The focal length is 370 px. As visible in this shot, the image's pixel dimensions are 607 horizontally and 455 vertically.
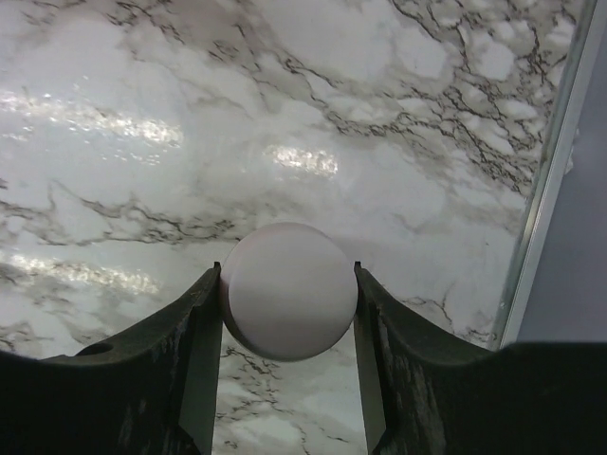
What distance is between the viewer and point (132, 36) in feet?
0.645

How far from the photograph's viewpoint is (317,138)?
212 mm

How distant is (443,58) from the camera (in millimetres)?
213

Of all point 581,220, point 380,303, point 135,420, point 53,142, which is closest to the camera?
point 135,420

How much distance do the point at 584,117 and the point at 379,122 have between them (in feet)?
0.452

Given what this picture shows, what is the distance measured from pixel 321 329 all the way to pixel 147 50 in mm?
178

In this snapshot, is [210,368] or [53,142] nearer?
[210,368]

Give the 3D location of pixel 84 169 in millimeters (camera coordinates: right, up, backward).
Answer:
(-121, 33, -201)

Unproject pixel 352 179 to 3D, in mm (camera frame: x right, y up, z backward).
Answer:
(27, 29, -216)

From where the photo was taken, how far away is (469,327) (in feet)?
0.764

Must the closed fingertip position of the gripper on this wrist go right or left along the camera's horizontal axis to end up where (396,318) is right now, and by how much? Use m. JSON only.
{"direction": "right", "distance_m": 0.029}

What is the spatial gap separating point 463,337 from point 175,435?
0.194m

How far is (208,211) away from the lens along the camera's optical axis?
0.689 feet

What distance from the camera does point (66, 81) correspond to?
0.642ft

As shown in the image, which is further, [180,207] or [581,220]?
[581,220]

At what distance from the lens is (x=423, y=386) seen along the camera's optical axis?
6.4 cm

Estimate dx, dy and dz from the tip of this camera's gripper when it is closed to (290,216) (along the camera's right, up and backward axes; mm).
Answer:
(-3, 27, -66)

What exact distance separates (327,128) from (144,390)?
0.558ft

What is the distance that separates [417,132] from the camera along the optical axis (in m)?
0.217

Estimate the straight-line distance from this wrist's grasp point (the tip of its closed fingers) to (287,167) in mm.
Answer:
83

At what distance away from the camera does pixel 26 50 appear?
0.631ft

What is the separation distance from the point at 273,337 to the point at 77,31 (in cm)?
19.5

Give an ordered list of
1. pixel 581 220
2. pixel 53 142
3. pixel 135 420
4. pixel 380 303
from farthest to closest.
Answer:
pixel 581 220 > pixel 53 142 > pixel 380 303 > pixel 135 420

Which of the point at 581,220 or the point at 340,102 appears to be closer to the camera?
the point at 340,102

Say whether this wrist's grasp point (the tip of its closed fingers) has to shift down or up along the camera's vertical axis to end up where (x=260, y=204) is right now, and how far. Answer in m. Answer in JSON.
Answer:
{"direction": "up", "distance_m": 0.034}

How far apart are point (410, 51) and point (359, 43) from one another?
0.030 metres

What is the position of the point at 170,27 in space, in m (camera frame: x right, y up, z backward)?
(-0.073, 0.108, -0.198)
